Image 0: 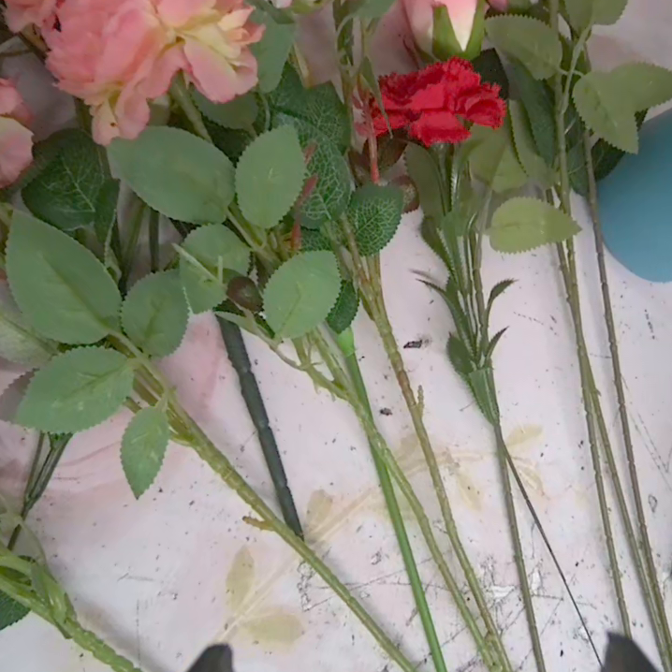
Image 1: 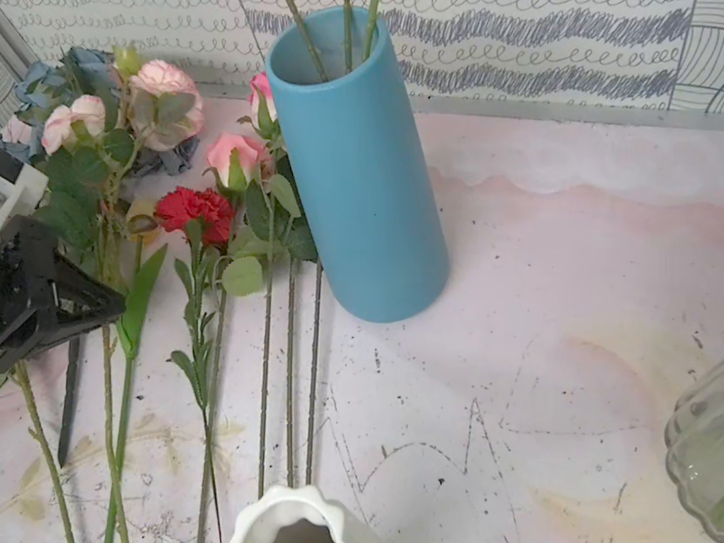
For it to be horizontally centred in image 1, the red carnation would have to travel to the right.
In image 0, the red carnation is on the right.
